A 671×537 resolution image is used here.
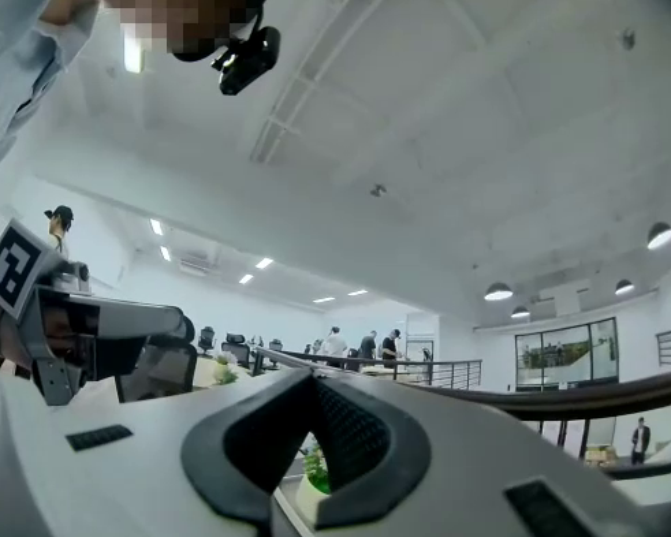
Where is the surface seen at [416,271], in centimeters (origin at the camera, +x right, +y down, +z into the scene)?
(166.8, 5.8, 419.8)

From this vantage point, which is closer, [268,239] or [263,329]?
[268,239]

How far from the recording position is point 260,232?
251.0 cm

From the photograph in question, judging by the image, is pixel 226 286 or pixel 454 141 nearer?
pixel 454 141

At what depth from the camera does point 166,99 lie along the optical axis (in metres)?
1.58

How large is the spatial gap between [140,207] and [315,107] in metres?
2.32

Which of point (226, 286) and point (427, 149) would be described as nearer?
point (427, 149)

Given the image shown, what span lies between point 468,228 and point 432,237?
74.0 centimetres

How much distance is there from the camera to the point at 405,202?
3398 mm

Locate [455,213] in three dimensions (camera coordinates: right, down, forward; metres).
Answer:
(2.213, -0.983, 3.513)

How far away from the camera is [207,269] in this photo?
16.319ft

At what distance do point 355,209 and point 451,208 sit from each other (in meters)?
1.73

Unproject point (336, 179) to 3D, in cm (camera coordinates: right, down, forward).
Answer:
(3.9, -139.1, 310.1)

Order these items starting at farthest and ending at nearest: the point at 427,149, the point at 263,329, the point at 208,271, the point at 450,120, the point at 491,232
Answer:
the point at 263,329 > the point at 208,271 > the point at 491,232 > the point at 427,149 > the point at 450,120

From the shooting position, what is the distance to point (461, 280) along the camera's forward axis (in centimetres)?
535.1

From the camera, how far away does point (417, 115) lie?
6.769 feet

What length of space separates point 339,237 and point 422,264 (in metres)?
2.18

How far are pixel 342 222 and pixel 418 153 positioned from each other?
151.0 centimetres

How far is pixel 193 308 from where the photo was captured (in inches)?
194.83

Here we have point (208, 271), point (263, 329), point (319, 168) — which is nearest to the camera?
point (319, 168)

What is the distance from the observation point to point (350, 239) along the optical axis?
3331mm

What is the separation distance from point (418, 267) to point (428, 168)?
208.3cm

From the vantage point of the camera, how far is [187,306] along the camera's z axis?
4.88m
